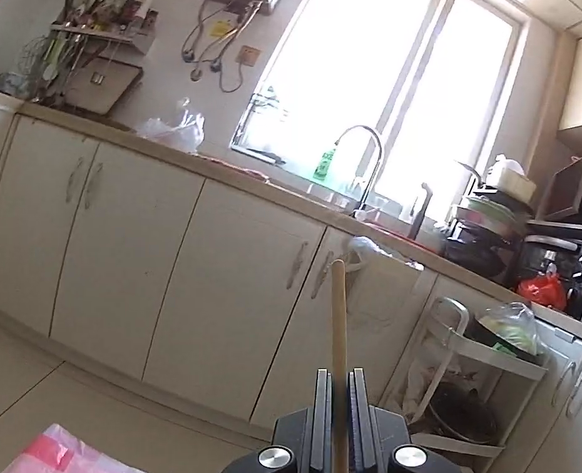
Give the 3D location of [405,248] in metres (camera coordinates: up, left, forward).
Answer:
(-0.032, -0.332, 1.085)

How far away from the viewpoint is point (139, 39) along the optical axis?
1.465 m

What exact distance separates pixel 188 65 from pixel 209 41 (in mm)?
143

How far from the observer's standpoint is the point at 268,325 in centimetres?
110.5

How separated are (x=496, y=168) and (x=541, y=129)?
43.4 cm

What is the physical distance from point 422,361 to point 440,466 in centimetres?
105.6

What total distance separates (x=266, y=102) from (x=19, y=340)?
4.509 feet

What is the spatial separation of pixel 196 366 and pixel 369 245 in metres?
0.636

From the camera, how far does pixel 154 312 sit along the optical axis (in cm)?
109.8

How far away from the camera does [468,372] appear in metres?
1.071

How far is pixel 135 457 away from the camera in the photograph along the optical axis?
86.5 cm

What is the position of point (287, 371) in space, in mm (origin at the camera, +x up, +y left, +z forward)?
(-405, 15, 1117)

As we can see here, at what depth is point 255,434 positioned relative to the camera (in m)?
1.143

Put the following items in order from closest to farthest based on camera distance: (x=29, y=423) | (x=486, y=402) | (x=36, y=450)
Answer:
(x=36, y=450), (x=29, y=423), (x=486, y=402)

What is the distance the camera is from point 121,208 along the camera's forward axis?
1071mm

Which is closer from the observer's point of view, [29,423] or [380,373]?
[29,423]

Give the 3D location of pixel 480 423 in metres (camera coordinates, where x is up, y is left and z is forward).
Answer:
(-0.558, -0.570, 0.964)

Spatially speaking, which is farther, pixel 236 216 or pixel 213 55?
pixel 213 55

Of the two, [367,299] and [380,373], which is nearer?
[367,299]

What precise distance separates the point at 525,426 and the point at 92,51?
216.4 cm

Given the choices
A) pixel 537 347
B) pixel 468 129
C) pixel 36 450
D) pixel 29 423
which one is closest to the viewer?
pixel 36 450

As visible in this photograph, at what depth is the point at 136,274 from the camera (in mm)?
1087

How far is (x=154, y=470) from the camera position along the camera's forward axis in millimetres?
845
